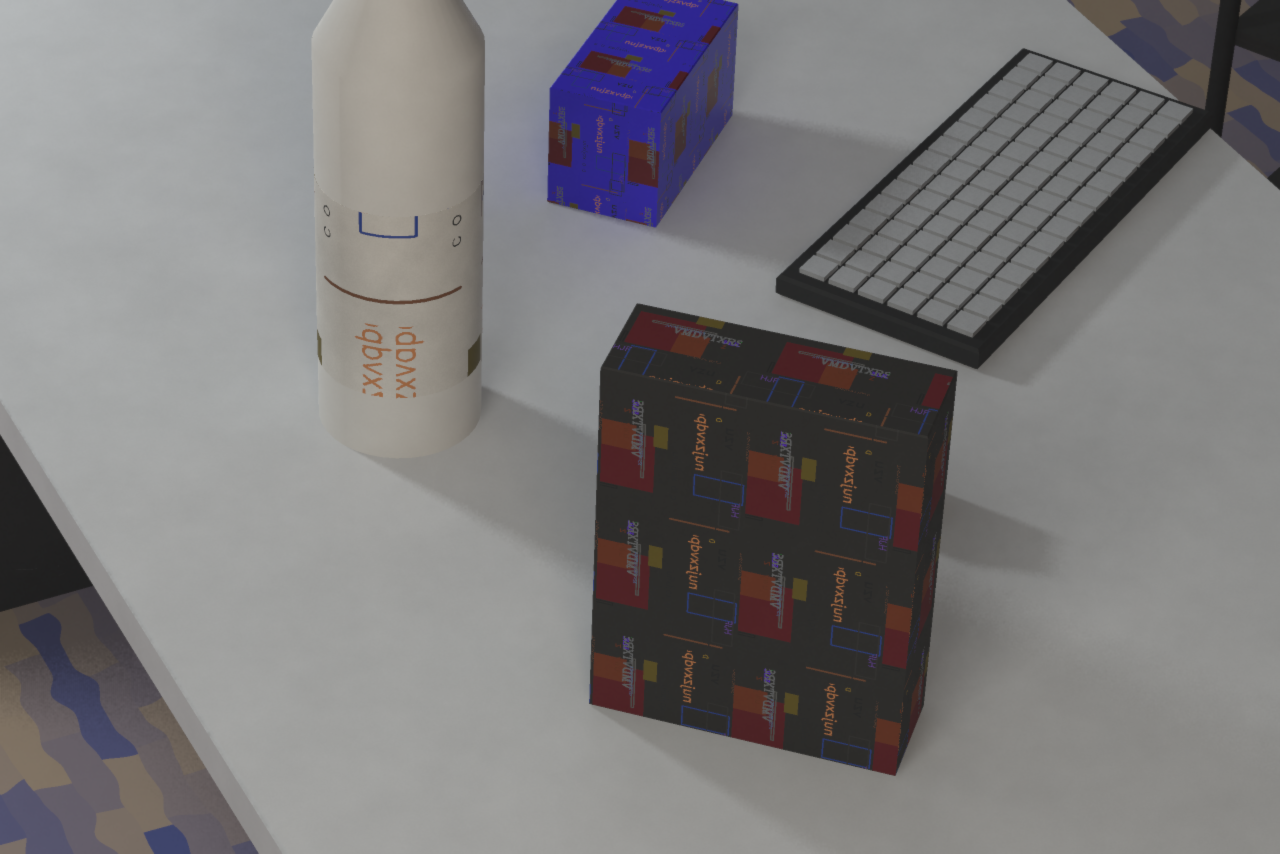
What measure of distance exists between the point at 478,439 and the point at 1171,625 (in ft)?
1.263

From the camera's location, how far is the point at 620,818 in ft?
6.139

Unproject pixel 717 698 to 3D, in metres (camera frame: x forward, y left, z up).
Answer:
(1.907, -0.038, -0.132)

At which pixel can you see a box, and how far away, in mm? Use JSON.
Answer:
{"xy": [641, 106], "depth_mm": 2229}

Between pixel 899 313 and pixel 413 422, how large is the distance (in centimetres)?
29.4

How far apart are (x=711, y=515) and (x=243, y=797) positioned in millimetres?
266

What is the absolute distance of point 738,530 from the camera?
184.2 centimetres

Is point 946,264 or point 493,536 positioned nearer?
point 493,536

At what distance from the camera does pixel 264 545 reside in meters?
2.027

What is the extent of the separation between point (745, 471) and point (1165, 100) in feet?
2.149

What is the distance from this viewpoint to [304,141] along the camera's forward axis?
233.4 cm

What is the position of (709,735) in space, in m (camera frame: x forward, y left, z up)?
(1.921, -0.034, -0.151)

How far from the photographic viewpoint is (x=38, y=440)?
6.864 feet

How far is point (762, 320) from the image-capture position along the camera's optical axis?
2202mm

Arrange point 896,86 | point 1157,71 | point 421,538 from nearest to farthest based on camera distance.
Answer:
point 421,538 → point 896,86 → point 1157,71

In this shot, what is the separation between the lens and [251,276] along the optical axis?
2.220 m

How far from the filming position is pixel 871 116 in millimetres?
2376

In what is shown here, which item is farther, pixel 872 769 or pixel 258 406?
pixel 258 406
